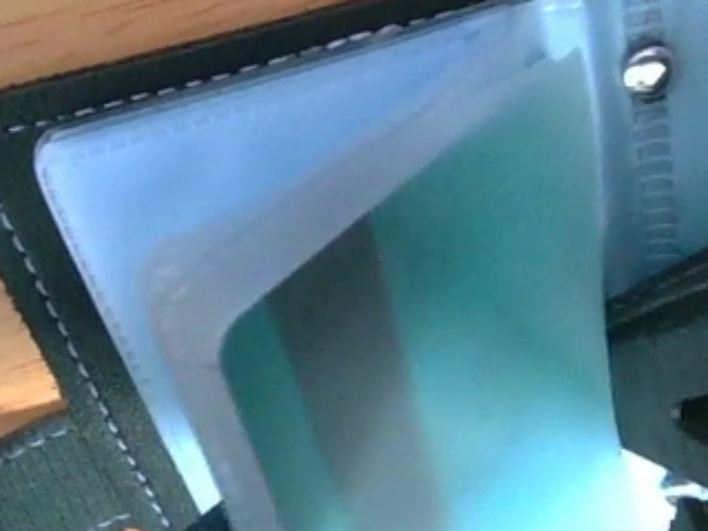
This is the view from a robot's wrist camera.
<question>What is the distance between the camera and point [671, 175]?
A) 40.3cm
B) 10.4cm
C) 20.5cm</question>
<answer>B)</answer>
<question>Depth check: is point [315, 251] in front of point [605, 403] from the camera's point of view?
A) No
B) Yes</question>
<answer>B)</answer>
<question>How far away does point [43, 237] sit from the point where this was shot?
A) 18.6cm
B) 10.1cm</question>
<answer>B)</answer>
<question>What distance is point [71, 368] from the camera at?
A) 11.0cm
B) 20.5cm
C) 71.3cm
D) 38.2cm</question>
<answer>A)</answer>
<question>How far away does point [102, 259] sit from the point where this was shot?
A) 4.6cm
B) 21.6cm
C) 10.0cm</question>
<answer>C)</answer>
